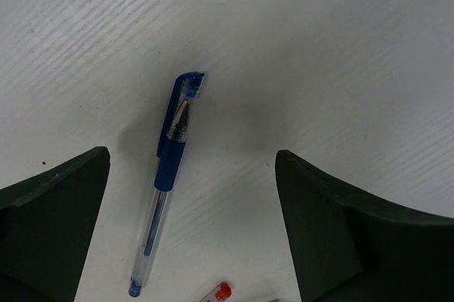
Question: Am I to the right of the blue pen @ (167, 162), meaning I should slide left? Return a boolean.
Answer: true

